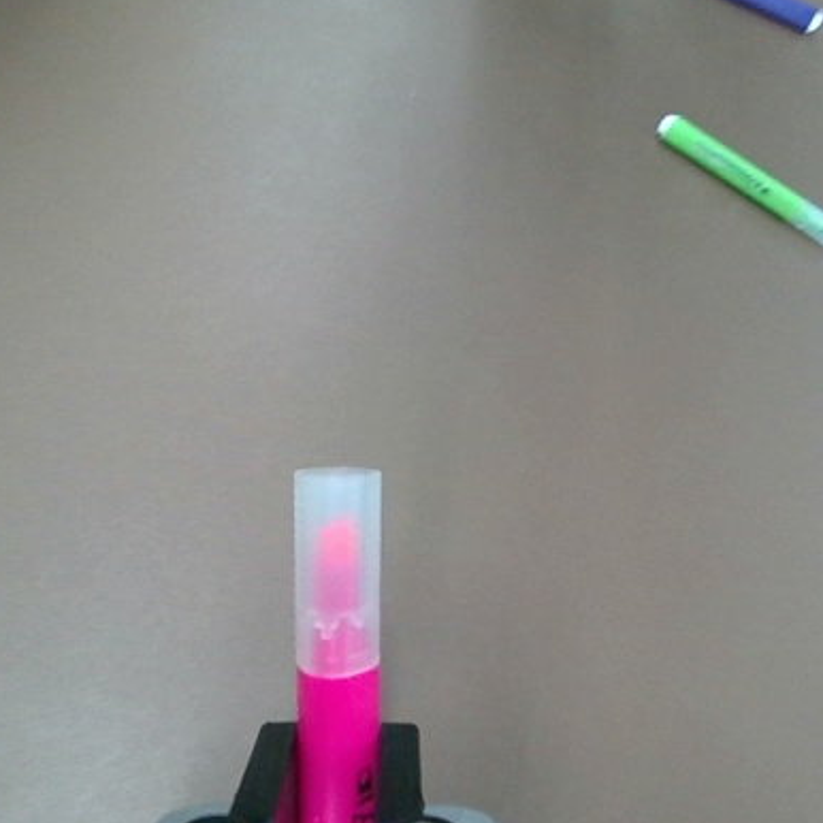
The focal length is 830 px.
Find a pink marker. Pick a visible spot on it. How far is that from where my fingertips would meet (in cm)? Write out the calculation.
Where the fingertips would meet: pixel (336, 773), depth: about 16.4 cm
Pink marker: pixel (335, 499), depth: about 15.1 cm
Forward = object depth - fingertip depth = 15.1 - 16.4 = -1.3 cm
Right of the fingertips: about 0.1 cm
Down from the fingertips: about -5.5 cm
Distance = sqrt(forward^2 + right^2 + down^2) = sqrt((-1.3)^2 + 0.1^2 + (-5.5)^2) = 5.7 cm
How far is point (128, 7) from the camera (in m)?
0.477
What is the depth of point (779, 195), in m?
0.491
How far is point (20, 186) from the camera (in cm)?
40.4
